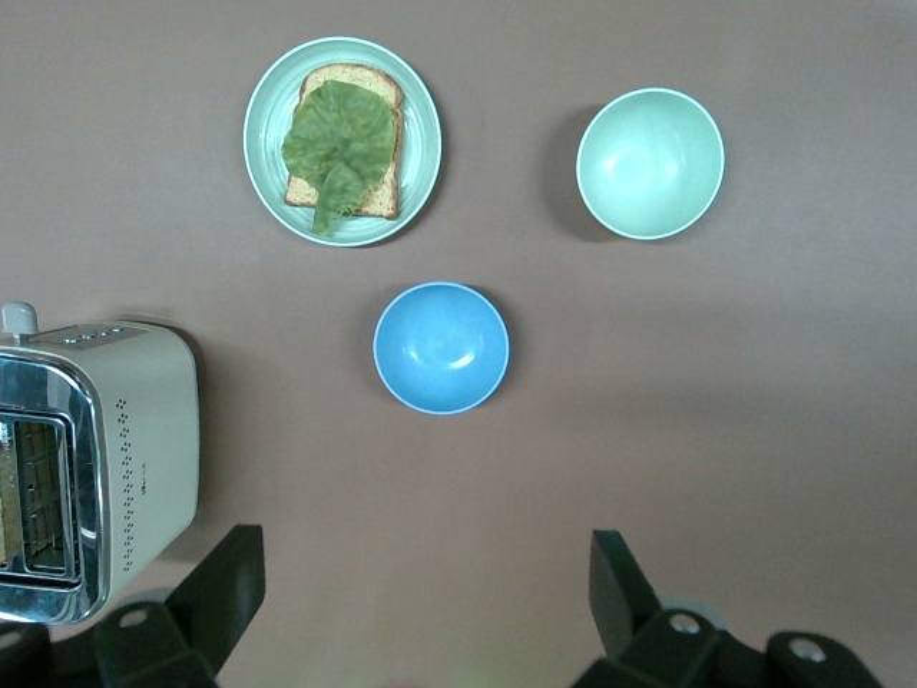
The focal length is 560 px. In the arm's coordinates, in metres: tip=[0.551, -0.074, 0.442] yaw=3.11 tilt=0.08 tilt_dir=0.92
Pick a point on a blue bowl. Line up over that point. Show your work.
Blue bowl: pixel (440, 343)
Where the gripper would land: (472, 345)
Error right in the picture ≈ -0.034 m
Error up in the picture ≈ 0.003 m
Picture right, in the arm's axes = (cos(yaw), sin(yaw)) = (cos(3.11), sin(3.11)) = (-1.000, 0.032)
Picture up, in the arm's axes = (-sin(yaw), cos(yaw)) = (-0.032, -1.000)
Move = error right × picture right + error up × picture up = -0.034 × (-1.000, 0.032) + 0.003 × (-0.032, -1.000) = (0.034, -0.004) m
Target = tip + move = (0.551, -0.074) + (0.034, -0.004) = (0.585, -0.078) m
Length of the move = √(0.034² + (-0.004)²) = 0.034 m
Lined up before the move (within 0.02 m)? 0.034 ≥ 0.02, so no
